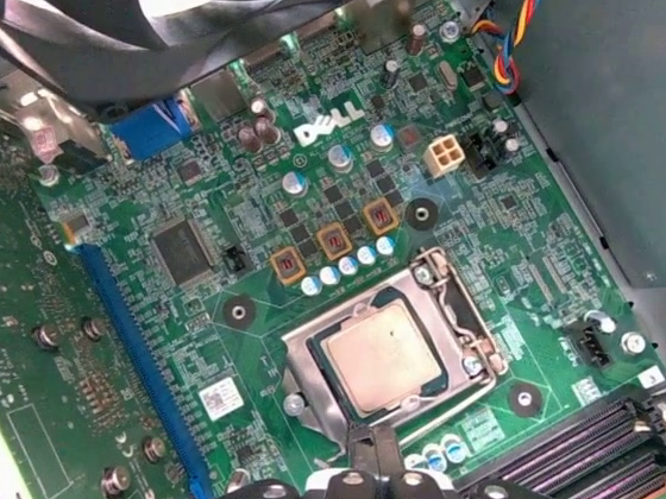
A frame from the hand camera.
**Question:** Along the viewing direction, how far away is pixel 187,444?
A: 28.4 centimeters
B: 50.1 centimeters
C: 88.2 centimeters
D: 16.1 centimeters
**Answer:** D: 16.1 centimeters

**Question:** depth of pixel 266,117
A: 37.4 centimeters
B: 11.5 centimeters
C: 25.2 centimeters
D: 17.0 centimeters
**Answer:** D: 17.0 centimeters

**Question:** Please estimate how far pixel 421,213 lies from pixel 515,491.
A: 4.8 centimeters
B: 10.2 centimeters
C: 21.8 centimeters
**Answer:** B: 10.2 centimeters

